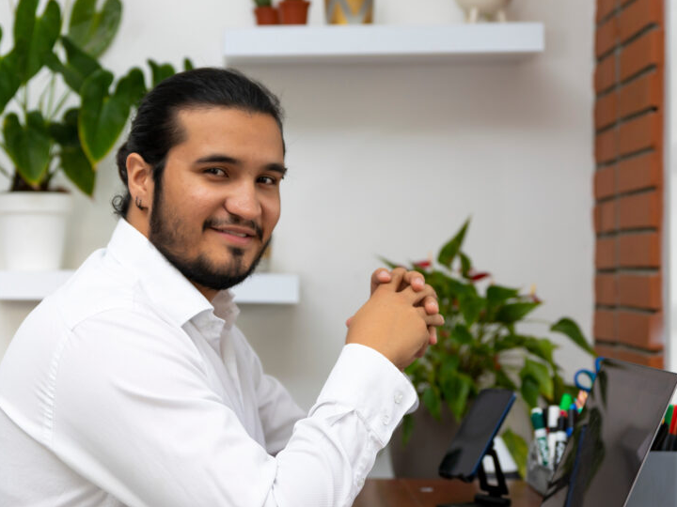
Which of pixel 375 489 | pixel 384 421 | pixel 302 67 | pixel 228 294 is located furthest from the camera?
pixel 302 67

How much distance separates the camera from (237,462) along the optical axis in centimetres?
105

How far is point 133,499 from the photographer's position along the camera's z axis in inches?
42.2

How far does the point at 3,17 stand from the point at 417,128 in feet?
3.71

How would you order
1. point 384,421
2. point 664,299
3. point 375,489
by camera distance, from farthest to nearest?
point 664,299
point 375,489
point 384,421

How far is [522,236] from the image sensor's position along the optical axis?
2.52 meters

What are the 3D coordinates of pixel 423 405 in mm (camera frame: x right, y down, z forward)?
(199, 356, 2230)

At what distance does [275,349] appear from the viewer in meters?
2.50

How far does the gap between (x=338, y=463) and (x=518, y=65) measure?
1677 mm

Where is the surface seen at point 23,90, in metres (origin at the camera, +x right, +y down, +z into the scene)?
(-0.82, -0.42, 2.42)

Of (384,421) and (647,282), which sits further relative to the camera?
(647,282)

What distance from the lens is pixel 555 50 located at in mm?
2522

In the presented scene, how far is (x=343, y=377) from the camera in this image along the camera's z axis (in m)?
1.17

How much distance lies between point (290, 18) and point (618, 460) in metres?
1.49

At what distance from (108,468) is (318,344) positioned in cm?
144

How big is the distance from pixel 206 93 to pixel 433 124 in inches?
51.6

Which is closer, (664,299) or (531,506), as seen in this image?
(531,506)

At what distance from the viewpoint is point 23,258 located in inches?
90.6

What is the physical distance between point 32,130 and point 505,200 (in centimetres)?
122

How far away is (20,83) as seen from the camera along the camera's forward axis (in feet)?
7.19

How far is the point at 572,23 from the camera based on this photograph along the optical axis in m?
2.52

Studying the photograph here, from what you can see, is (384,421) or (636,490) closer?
(384,421)

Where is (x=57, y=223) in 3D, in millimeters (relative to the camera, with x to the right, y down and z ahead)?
(-699, -74, 2326)
